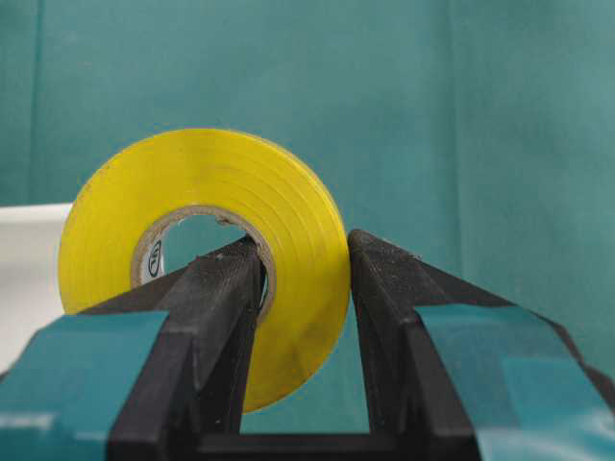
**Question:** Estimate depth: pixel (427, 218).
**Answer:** 0.343 m

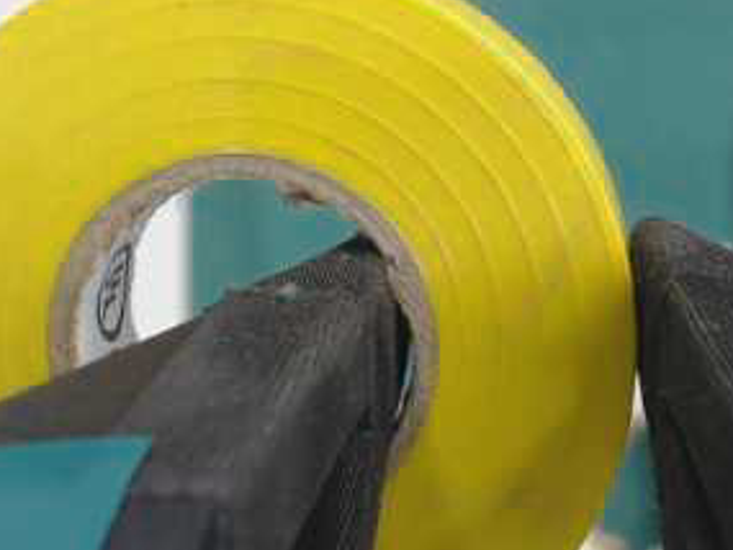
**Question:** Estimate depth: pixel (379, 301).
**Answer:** 0.140 m

